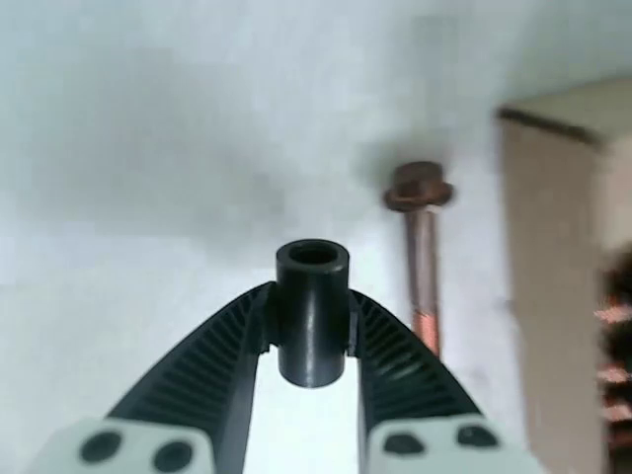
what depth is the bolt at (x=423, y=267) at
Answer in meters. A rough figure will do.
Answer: 0.14 m
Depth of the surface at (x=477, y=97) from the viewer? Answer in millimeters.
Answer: 126 mm
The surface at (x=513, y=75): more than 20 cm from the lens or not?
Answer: Nope
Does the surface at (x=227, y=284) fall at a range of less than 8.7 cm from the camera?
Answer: Nope
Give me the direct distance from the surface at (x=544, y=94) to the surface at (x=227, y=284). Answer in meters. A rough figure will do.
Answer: 0.11 m
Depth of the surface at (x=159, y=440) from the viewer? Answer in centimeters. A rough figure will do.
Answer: 7 cm
